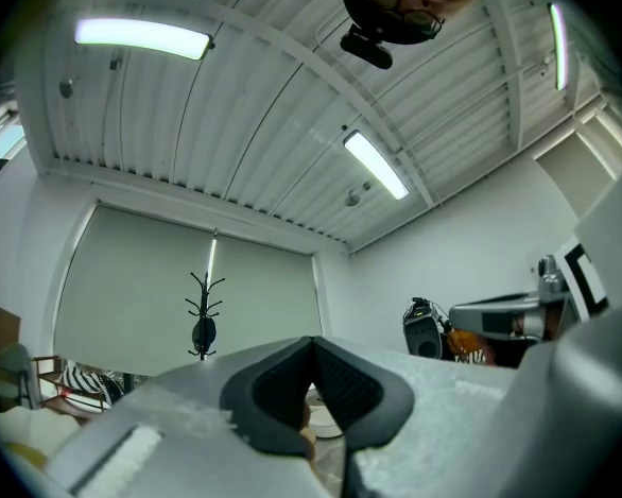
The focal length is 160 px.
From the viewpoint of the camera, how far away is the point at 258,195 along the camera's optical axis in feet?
6.762

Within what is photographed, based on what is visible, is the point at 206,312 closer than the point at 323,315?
Yes

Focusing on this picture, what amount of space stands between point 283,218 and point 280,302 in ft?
4.306

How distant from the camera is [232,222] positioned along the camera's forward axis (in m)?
2.090

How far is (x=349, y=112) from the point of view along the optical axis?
1.258m

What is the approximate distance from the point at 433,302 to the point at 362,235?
1843mm

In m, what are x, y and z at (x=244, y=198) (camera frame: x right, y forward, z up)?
(-0.906, 2.048, 0.706)

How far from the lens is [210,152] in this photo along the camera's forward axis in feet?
4.555

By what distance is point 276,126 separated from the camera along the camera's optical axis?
52.01 inches

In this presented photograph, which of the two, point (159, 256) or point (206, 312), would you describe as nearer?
point (206, 312)

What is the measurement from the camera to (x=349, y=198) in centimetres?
186.1

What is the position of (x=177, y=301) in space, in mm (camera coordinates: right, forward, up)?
(-1433, 1365, -553)

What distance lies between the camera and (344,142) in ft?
3.994

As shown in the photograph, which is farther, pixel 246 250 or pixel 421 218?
pixel 421 218

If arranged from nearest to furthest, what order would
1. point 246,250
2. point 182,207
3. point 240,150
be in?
point 240,150
point 182,207
point 246,250

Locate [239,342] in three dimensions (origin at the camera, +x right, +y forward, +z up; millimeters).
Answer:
(-826, 1586, -1081)

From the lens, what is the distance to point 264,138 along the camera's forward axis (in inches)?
55.29

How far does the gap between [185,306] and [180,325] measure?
0.693 feet

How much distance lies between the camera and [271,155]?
1585 millimetres

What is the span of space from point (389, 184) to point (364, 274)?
2010 mm

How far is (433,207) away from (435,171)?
77.9cm

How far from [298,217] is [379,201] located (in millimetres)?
1341

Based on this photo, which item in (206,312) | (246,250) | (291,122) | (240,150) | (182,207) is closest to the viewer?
(206,312)
